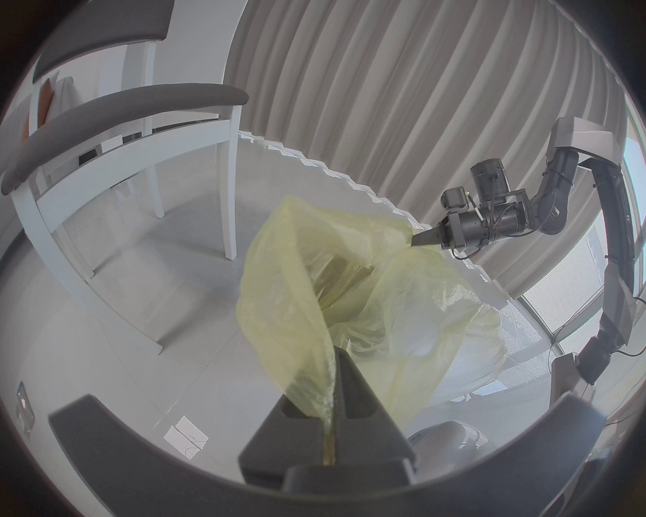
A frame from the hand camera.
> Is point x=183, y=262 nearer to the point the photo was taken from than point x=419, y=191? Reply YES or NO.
YES
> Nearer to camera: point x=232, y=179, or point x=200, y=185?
point x=232, y=179
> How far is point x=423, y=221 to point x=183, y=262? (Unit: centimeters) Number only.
138.5
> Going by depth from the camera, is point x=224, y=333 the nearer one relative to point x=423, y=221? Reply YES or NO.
YES
